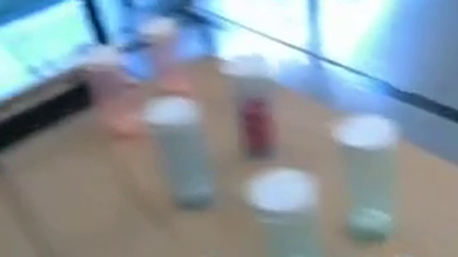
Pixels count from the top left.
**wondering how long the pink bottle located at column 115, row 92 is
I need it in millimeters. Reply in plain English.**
Based on the photo, the length of the pink bottle located at column 115, row 92 is estimated at 65 millimetres.

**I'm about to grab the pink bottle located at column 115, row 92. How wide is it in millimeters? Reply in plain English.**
Width-wise, the pink bottle located at column 115, row 92 comes in at 31 millimetres.

